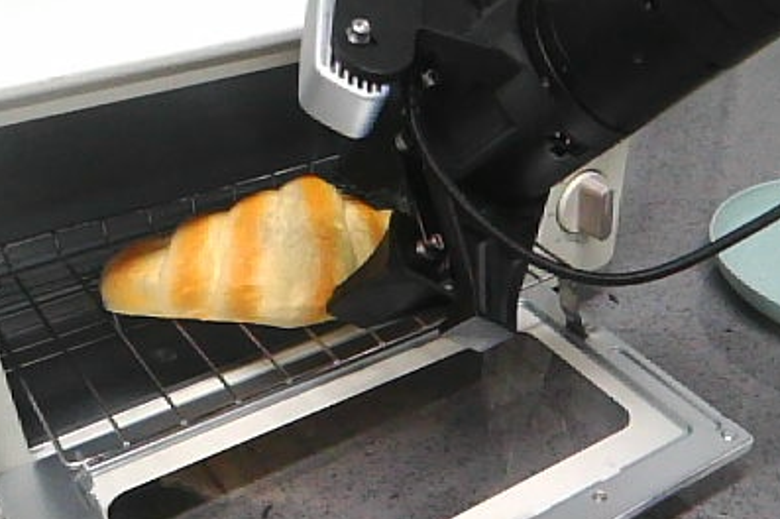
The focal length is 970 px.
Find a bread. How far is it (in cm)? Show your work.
Pixel: (266, 260)
Opposite edges: (230, 211), (272, 325)
Span in pixels = sqrt((272 - 230)^2 + (325 - 211)^2) = 121 px
Physical span ≈ 5.2 cm
Depth = focal length * physical span / span in pixels = 970 * 5.2 / 121 = 41.7 cm
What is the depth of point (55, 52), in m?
0.34
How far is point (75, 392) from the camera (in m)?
0.44
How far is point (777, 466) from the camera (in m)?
0.47
